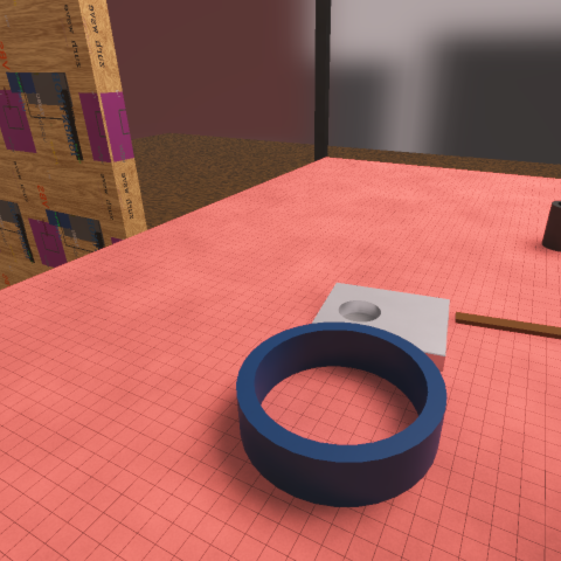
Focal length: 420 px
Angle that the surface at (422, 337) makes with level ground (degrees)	0
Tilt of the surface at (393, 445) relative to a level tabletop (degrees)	0
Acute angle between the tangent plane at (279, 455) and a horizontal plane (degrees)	90
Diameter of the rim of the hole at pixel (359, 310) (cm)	2.7
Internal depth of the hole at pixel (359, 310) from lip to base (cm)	1.0
